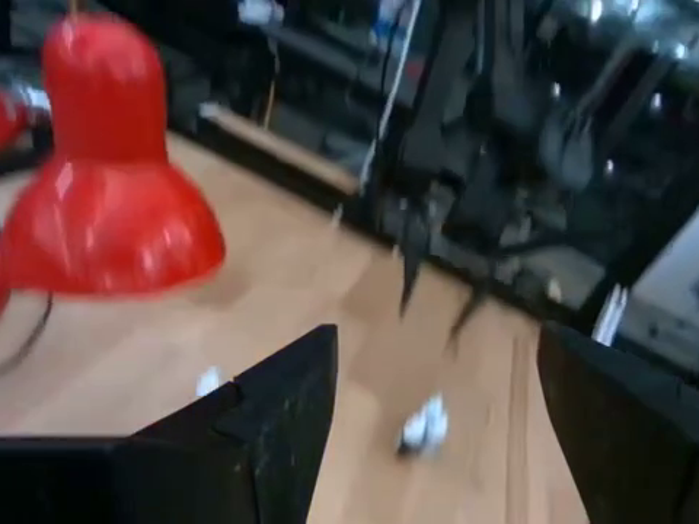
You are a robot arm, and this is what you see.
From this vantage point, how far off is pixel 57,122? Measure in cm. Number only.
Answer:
26.2
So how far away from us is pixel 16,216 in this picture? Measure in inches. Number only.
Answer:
10.7
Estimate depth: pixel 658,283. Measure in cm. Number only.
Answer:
321.0
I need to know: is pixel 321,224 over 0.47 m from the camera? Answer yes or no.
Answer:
yes
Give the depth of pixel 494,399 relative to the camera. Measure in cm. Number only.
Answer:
54.3
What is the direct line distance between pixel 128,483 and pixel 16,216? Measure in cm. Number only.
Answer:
28.5
